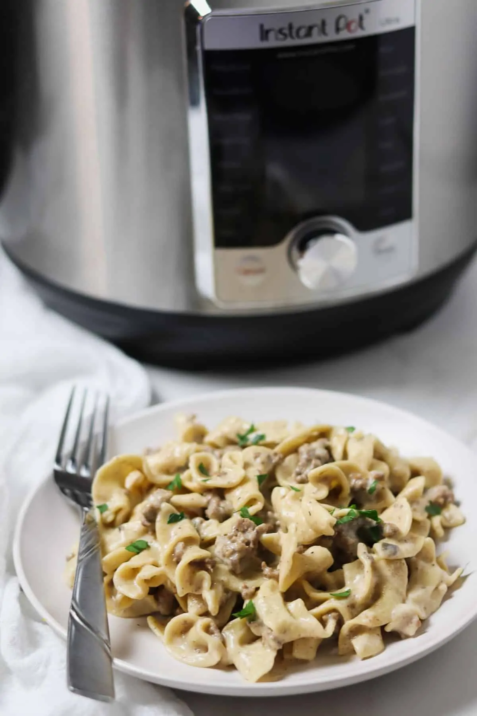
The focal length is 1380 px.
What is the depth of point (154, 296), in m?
0.80
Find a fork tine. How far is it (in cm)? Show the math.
Pixel: (77, 434)
Endpoints: (71, 469), (85, 388)
Size in the image = √((85 - 71)² + (469 - 388)²) = 82 px
True size ≈ 4.4 cm
Distance = focal length × true size / size in the image = 1380 × 4.4 / 82 = 74.0 cm
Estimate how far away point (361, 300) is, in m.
0.81
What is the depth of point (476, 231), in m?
0.85
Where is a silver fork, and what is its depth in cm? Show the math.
Pixel: (88, 564)
Endpoints: (73, 388), (92, 697)
Size in the image = √((92 - 73)² + (697 - 388)²) = 310 px
True size ≈ 14.0 cm
Distance = focal length × true size / size in the image = 1380 × 14.0 / 310 = 62.3 cm
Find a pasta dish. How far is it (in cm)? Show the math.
Pixel: (272, 541)
Endpoints: (72, 553), (458, 524)
Size in the image = √((458 - 72)² + (553 - 524)²) = 387 px
True size ≈ 18.2 cm
Distance = focal length × true size / size in the image = 1380 × 18.2 / 387 = 64.9 cm
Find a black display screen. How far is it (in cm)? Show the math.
Pixel: (311, 135)
Endpoints: (212, 187), (412, 82)
Size in the image = √((412 - 212)² + (187 - 82)²) = 226 px
True size ≈ 12.4 cm
Distance = focal length × true size / size in the image = 1380 × 12.4 / 226 = 75.7 cm
